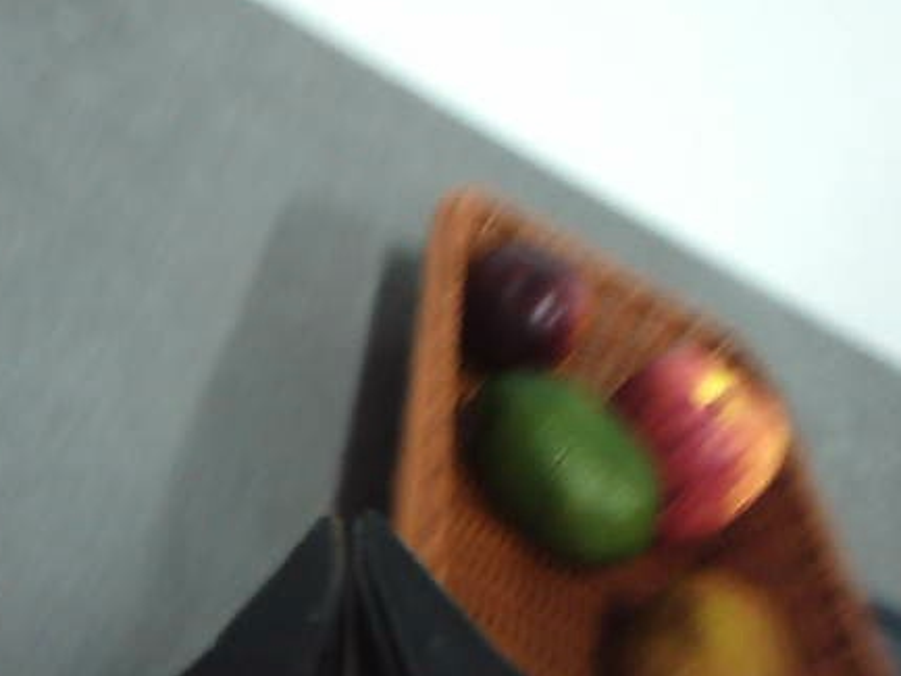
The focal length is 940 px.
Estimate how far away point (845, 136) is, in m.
0.733
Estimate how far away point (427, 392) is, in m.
0.319
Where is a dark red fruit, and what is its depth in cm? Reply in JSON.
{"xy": [527, 302], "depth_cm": 41.3}
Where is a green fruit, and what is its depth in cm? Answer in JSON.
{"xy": [564, 469], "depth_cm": 34.1}
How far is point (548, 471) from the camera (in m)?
0.342
